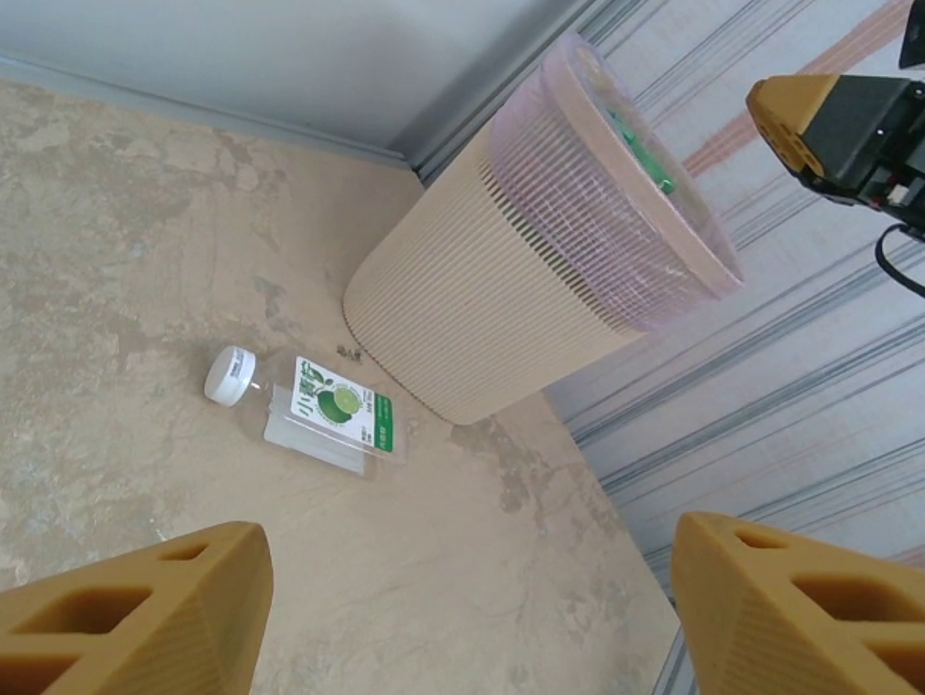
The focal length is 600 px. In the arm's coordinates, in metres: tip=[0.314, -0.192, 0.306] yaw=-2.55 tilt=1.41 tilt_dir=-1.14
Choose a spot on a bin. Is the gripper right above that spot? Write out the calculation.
Bin: at (498, 298)
Going straight down, the gripper lands: below the image
Offset right in the image ≈ 0.151 m
Offset up in the image ≈ 0.323 m
Image right, in the arm's axes = (cos(yaw), sin(yaw)) = (cos(-2.55), sin(-2.55)) = (-0.830, -0.558)
Image up, in the arm's axes = (-sin(yaw), cos(yaw)) = (0.558, -0.830)
Move = offset right × image right + offset up × image up = 0.151 × (-0.830, -0.558) + 0.323 × (0.558, -0.830) = (0.055, -0.352) m
Target = tip + move = (0.314, -0.192) + (0.055, -0.352) = (0.369, -0.544) m
Length of the move = √(0.055² + (-0.352)²) = 0.356 m
Lined up (within 0.02 m)? 0.356 ≥ 0.02, so no
